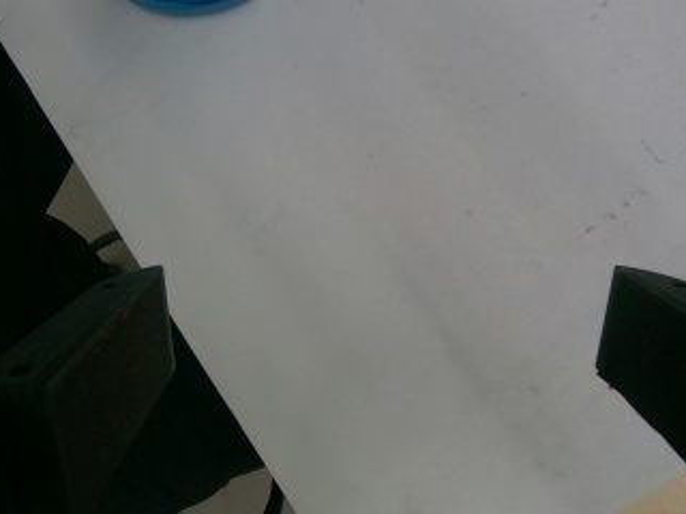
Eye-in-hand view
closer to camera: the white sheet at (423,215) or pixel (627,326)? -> Pixel (627,326) is the nearer one.
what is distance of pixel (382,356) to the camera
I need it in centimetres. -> Maybe 23.8 centimetres.
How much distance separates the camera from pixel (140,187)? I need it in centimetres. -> Around 26.7 centimetres.
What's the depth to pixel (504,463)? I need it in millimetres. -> That's 225 millimetres.
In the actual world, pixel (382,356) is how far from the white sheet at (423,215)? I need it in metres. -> Around 0.075 metres.
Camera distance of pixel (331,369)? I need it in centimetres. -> 24.3 centimetres.
